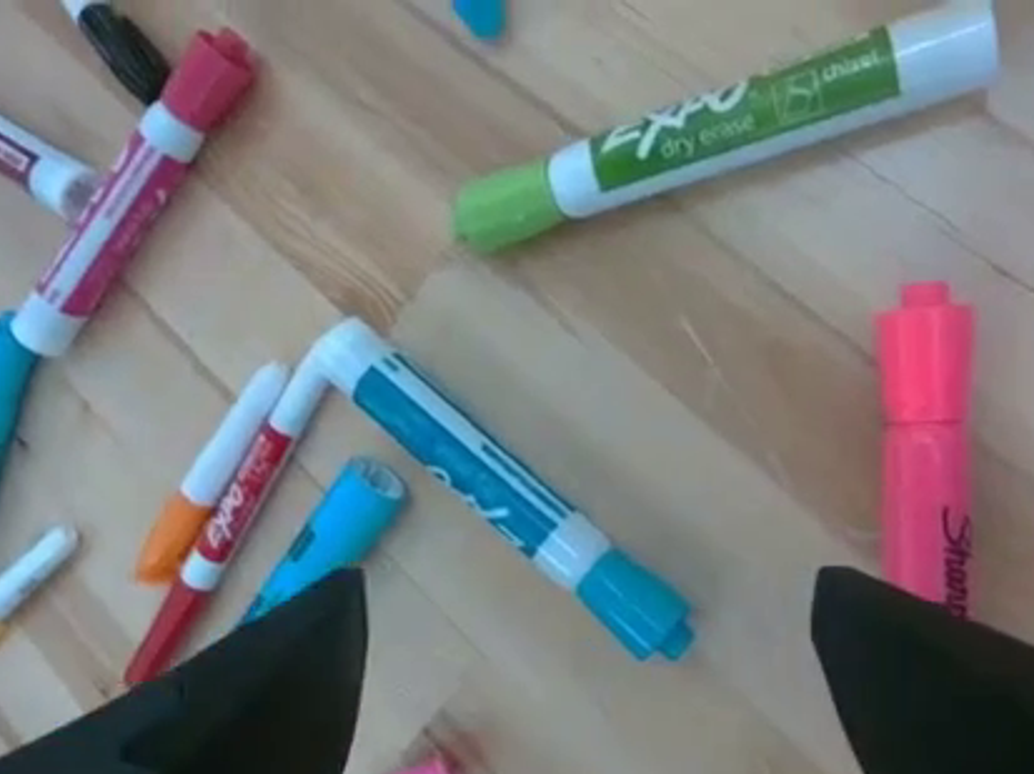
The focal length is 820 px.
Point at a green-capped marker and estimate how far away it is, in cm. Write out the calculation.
Position in the image: (737, 126)
Opposite edges: (714, 91), (741, 166)
Apparent size = sqrt((741 - 714)^2 + (166 - 91)^2) = 80 px
Actual size: about 1.7 cm
Distance = focal length * actual size / apparent size = 820 * 1.7 / 80 = 17.4 cm
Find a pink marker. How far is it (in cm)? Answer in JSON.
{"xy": [922, 452], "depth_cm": 16.5}
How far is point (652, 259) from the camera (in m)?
0.198
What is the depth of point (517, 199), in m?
0.194
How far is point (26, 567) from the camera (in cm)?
28.3
